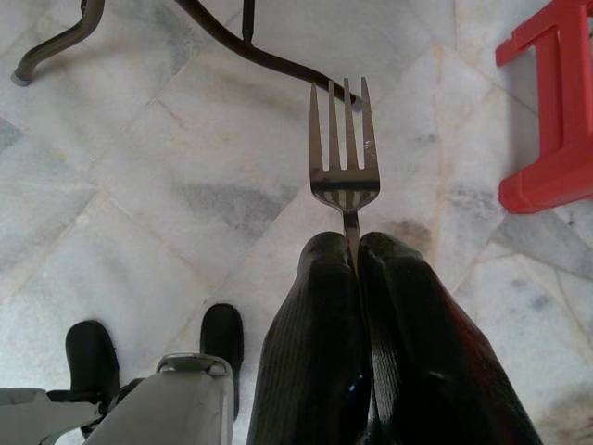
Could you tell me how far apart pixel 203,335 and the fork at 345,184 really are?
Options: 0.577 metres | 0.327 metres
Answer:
0.577 metres
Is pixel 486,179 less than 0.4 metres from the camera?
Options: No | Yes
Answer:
No
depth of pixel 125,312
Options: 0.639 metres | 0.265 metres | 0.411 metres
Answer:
0.639 metres
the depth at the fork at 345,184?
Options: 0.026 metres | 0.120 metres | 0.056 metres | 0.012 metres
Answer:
0.120 metres
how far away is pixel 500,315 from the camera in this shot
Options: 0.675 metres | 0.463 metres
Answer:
0.675 metres
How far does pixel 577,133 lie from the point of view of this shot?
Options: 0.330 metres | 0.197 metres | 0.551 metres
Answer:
0.551 metres
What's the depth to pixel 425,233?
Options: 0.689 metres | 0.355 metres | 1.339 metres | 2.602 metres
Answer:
0.689 metres
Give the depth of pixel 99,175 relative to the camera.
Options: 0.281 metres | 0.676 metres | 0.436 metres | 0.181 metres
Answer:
0.676 metres
